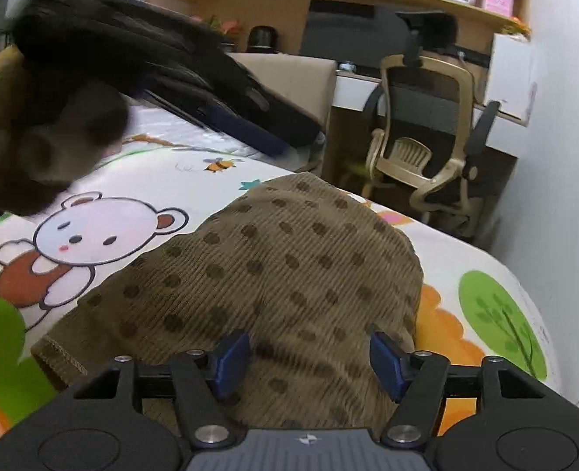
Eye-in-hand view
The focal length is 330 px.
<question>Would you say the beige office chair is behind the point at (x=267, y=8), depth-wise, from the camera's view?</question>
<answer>no</answer>
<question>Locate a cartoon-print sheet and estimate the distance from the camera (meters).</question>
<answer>(x=98, y=236), 0.3 metres</answer>
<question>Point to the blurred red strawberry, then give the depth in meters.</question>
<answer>no blurred red strawberry visible</answer>
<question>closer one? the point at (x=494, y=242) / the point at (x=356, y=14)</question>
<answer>point at (x=494, y=242)</answer>
